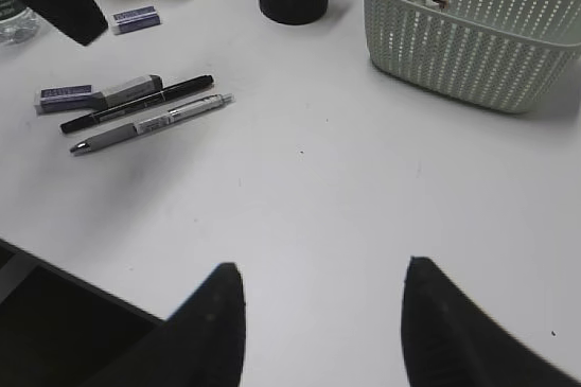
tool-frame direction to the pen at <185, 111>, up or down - Down.
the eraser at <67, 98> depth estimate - 46.0 cm.
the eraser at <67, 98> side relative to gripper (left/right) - Left.
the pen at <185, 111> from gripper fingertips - 37.9 cm.
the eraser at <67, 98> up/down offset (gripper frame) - 4.2 cm down.
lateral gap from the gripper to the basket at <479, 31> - 13.2 cm to the right.
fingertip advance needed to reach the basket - 34.2 cm.
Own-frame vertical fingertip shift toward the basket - Up.
